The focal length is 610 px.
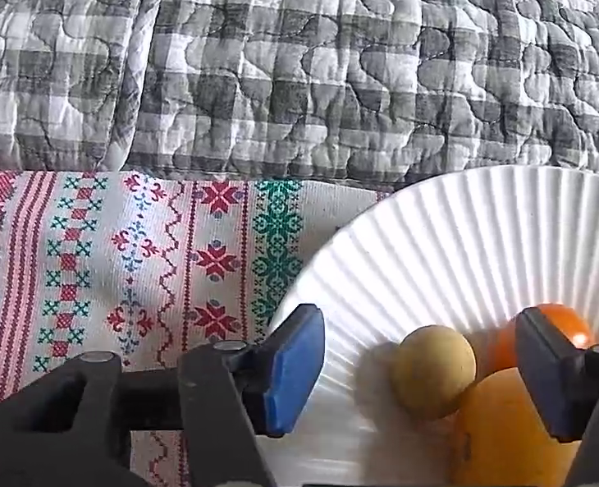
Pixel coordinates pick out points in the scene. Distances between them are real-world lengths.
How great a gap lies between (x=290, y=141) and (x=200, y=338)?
0.092 metres

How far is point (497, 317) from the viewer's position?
0.208 m

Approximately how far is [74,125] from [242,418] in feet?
0.623

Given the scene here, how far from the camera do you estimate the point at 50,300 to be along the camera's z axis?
214mm

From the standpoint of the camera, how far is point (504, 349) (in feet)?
0.652

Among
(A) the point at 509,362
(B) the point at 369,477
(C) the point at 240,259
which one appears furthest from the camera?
(C) the point at 240,259

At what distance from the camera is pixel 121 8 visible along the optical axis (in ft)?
0.775

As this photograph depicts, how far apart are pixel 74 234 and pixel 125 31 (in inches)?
3.30

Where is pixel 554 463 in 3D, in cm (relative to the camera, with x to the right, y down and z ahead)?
(6.3, 5.9, 14.2)

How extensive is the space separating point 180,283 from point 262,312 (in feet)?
0.102

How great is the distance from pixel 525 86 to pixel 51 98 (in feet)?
0.672

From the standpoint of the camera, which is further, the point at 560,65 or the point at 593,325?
the point at 560,65

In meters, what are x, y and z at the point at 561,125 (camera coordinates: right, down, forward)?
(0.114, -0.051, 0.248)

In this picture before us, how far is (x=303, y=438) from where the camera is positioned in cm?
16.4

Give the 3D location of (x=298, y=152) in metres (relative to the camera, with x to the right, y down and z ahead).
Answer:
(-0.001, -0.037, 0.252)

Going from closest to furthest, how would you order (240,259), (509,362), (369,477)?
(369,477), (509,362), (240,259)

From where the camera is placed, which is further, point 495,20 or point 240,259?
point 495,20

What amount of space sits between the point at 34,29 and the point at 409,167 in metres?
0.172

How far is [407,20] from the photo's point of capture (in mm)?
255

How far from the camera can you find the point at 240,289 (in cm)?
22.6

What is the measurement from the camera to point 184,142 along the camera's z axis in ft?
0.822

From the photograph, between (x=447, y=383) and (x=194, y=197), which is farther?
(x=194, y=197)

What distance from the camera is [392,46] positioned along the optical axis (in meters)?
0.251
